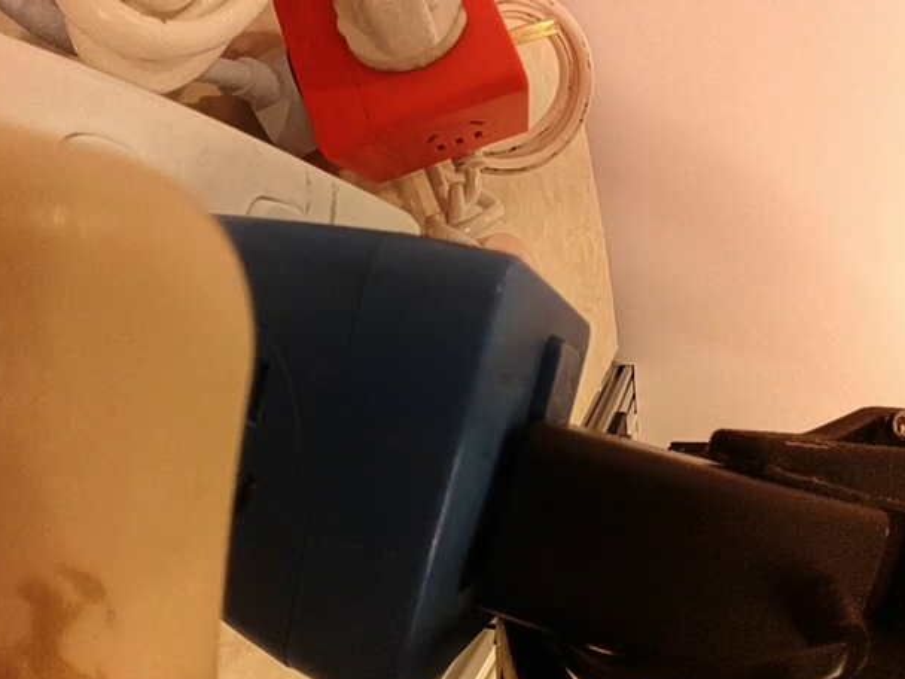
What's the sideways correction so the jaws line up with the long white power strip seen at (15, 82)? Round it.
left by 0.06 m
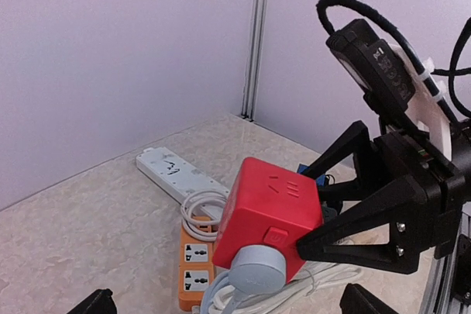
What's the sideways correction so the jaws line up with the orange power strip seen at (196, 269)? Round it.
left by 0.04 m
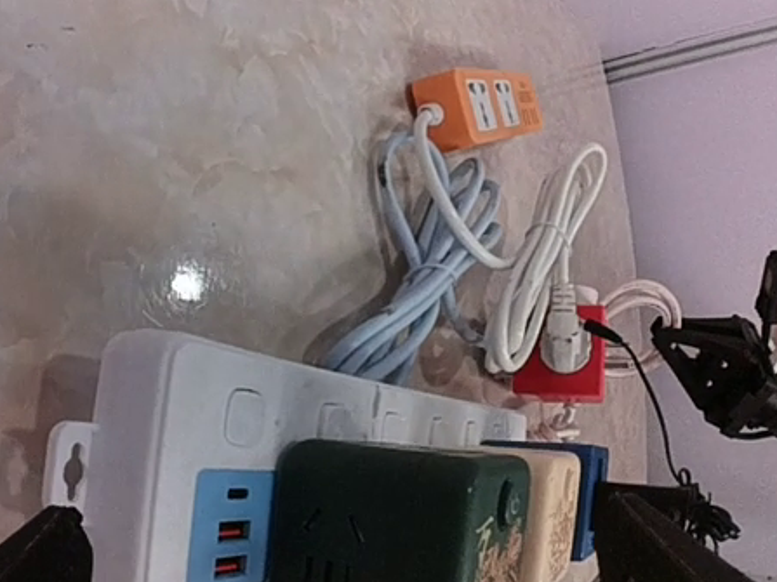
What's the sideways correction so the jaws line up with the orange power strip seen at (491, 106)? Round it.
right by 0.11 m
